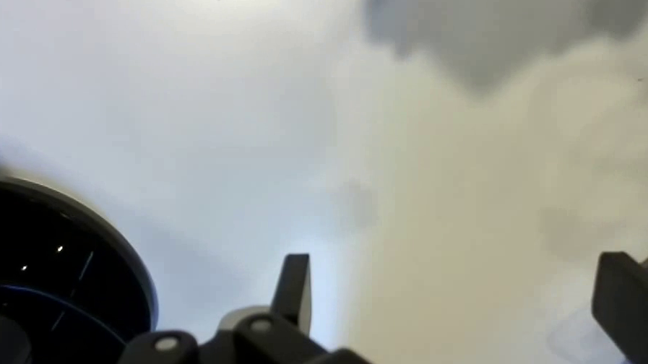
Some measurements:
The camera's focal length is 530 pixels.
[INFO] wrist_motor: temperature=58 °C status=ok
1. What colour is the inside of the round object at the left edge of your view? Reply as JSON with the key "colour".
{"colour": "black"}
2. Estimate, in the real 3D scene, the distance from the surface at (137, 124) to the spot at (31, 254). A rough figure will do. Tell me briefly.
roughly 138 mm
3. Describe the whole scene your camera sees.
The view is mostly a pale, shiny surface with soft reflections and shadows on it. A round, dark, glossy object with a lighter rim is partly in view at the left edge. Dark gripper fingers show along the bottom and at the right edge.
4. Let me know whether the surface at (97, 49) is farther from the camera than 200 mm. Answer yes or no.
yes
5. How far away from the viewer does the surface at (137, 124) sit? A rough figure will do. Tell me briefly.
It's about 376 mm away.
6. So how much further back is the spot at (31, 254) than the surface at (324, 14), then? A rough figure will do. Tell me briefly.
Depth difference is 70 mm.
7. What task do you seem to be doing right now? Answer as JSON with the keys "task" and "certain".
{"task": "unclear; the open gripper is over a pale surface with a round dark object nearby, and nothing is seen being held", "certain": false}
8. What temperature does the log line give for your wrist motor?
58 °C
